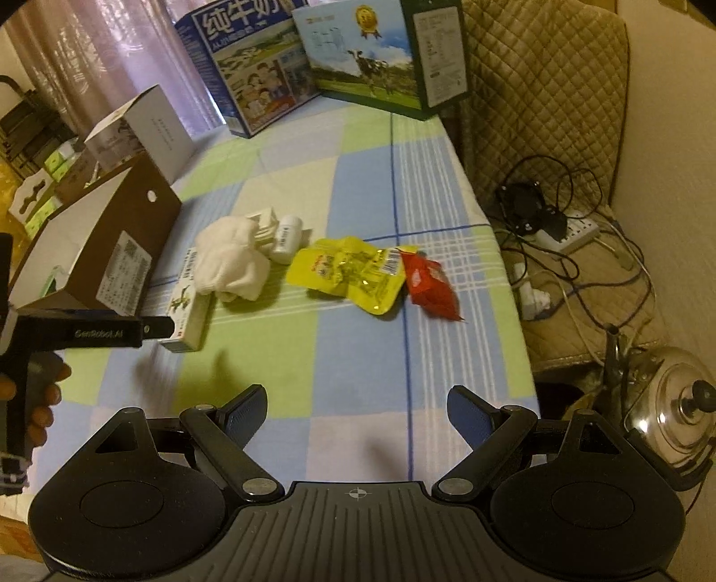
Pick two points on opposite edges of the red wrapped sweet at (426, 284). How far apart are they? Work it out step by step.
True size ≈ 6.1 cm
Edges: (410, 251), (444, 319)
Size in the image = sqrt((444 - 410)^2 + (319 - 251)^2) = 76 px
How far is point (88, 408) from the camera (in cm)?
30.8
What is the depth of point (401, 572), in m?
0.038
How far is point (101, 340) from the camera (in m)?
0.170
